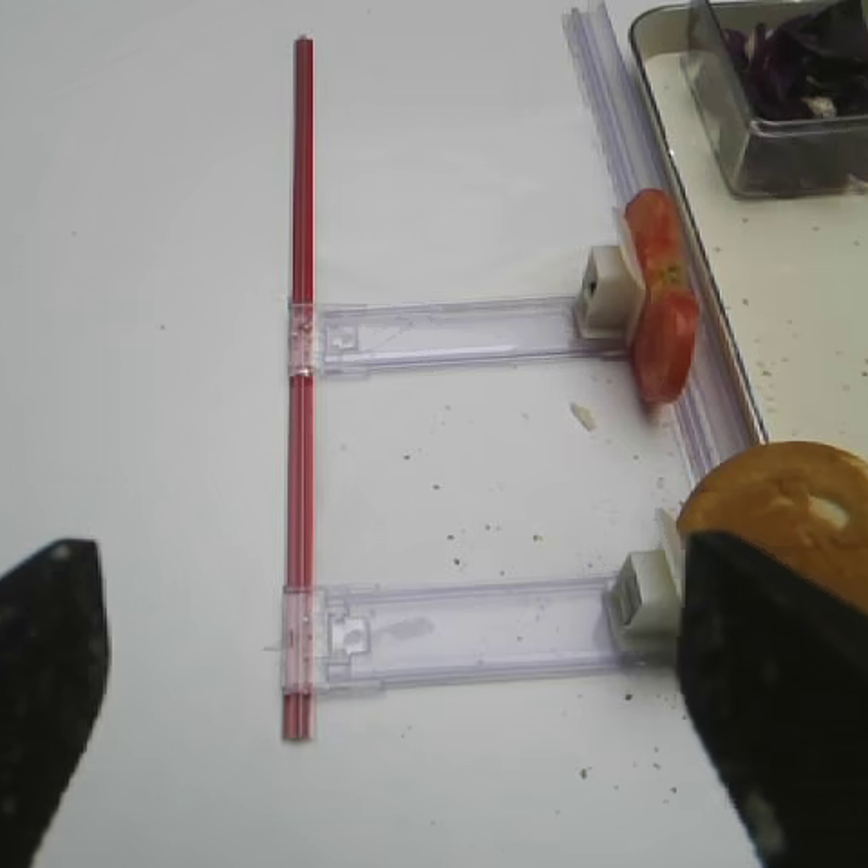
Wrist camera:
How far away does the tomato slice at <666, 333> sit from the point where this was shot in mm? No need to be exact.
~351mm.
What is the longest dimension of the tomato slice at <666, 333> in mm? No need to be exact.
~44mm.
